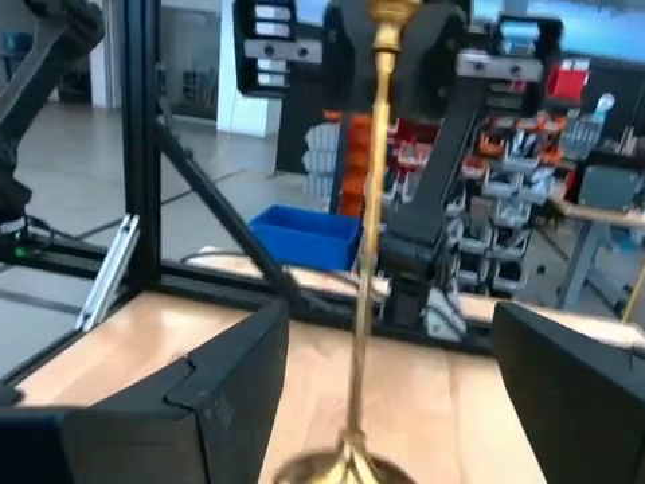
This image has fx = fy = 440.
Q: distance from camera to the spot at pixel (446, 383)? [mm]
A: The depth is 492 mm.
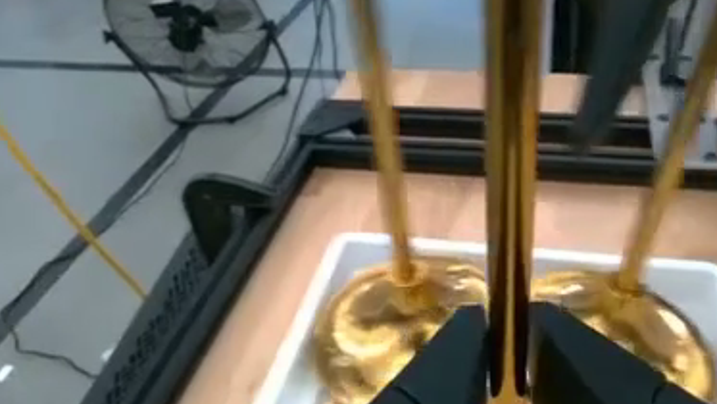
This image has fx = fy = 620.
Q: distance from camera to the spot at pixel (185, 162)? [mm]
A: The depth is 2145 mm.
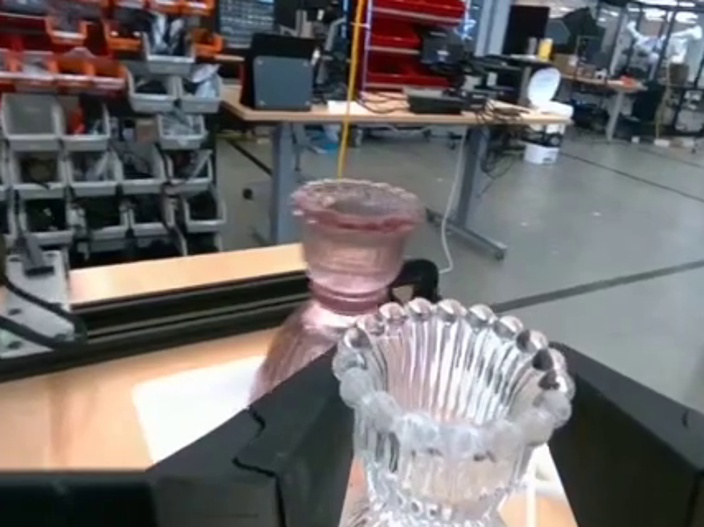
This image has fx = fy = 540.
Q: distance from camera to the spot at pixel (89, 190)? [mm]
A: The depth is 1902 mm.
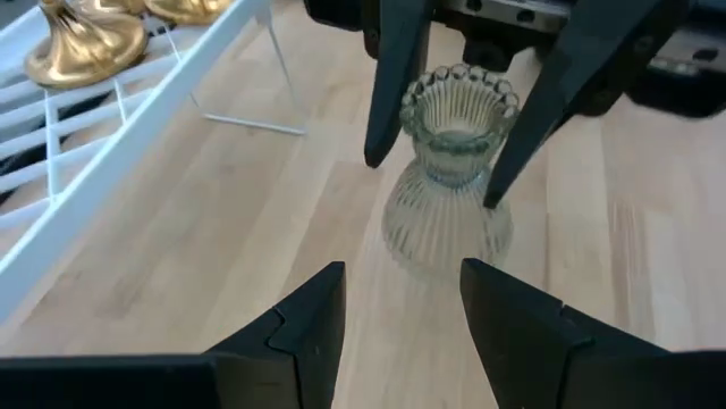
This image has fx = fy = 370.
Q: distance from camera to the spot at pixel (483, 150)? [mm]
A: The depth is 121 mm.
